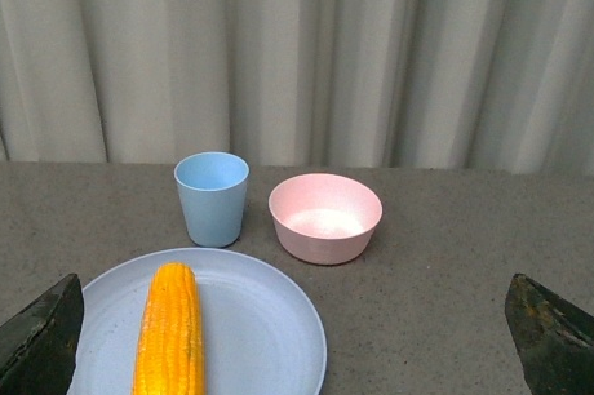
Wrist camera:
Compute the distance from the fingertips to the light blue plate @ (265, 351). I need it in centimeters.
35.0
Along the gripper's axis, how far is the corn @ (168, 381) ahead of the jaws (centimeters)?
15.6
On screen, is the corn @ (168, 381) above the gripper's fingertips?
no
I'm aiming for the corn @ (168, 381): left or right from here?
left
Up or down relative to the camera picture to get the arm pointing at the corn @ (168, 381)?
down
